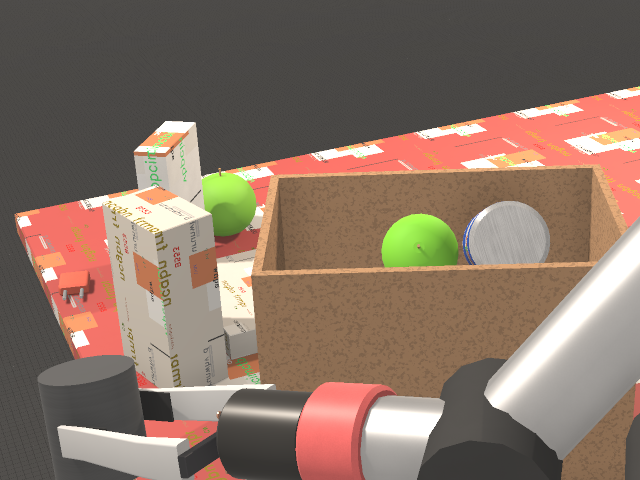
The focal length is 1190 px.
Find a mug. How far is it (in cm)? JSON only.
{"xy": [92, 405], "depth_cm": 79.2}
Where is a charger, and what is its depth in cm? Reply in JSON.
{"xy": [74, 283], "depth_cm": 137.2}
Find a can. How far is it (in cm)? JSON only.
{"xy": [506, 235], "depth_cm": 96.7}
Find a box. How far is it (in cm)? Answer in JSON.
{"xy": [167, 288], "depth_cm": 111.3}
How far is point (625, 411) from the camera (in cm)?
95.8
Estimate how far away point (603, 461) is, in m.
0.98
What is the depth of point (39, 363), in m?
2.44
